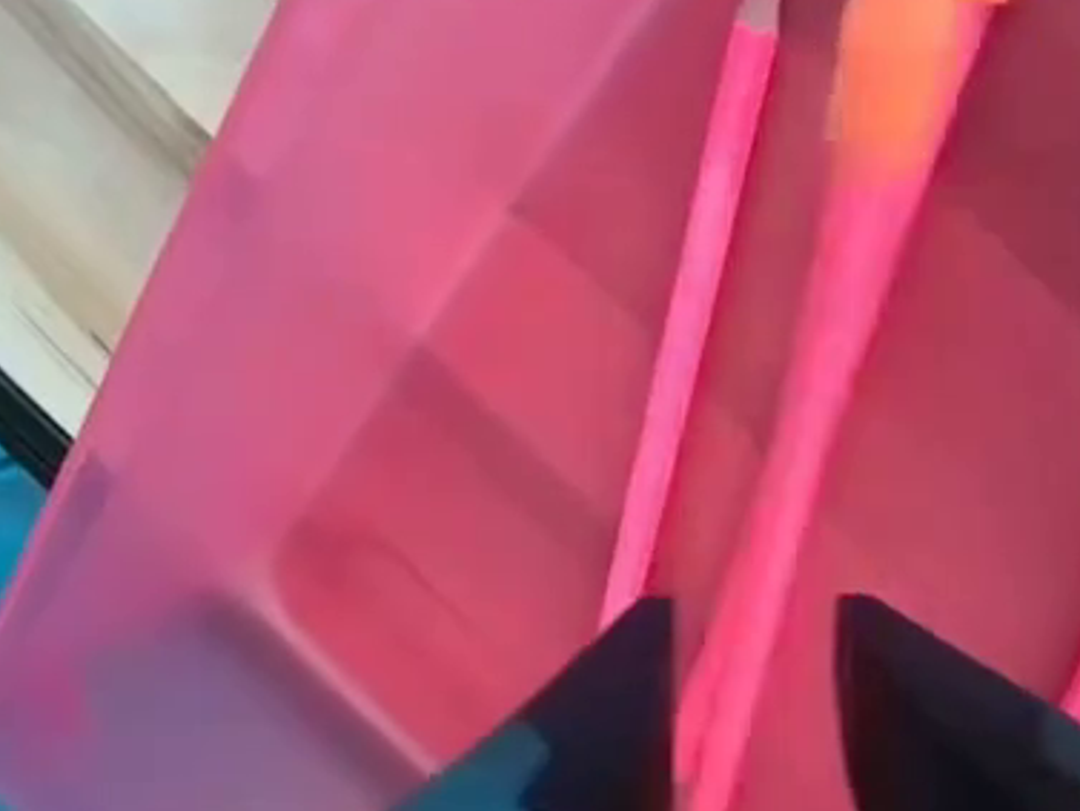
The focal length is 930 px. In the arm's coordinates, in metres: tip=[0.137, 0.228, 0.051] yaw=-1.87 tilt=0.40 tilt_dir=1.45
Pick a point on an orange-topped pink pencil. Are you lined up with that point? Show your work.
Orange-topped pink pencil: at (817, 388)
Going straight down, the gripper lands at: (872, 449)
Error right in the image ≈ -0.010 m
Error up in the image ≈ 0.009 m
Image right, in the arm's axes = (cos(yaw), sin(yaw)) = (cos(-1.87), sin(-1.87)) = (-0.295, -0.956)
Image up, in the arm's axes = (-sin(yaw), cos(yaw)) = (0.956, -0.295)
Move = error right × image right + error up × image up = -0.010 × (-0.295, -0.956) + 0.009 × (0.956, -0.295) = (0.012, 0.007) m
Goal = tip + move = (0.137, 0.228) + (0.012, 0.007) = (0.149, 0.235) m
Distance to move = √(0.012² + 0.007²) = 0.014 m
Lined up (within 0.02 m)? 0.014 < 0.02, so yes
